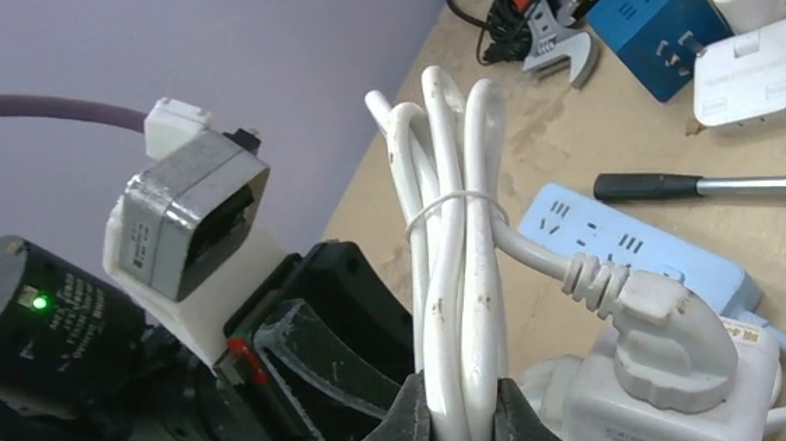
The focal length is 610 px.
If the blue power strip is tapped gently on its left side as the camera sees it, so it shifts a bit, are the white plug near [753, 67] and the blue power strip further apart or closer together afterwards?
closer together
Looking at the front of a transparency of this image, is the blue power strip on the right or left of the white plug?
left
Turn the image upside down: which of the blue power strip or the white plug would now appear lower?
the white plug
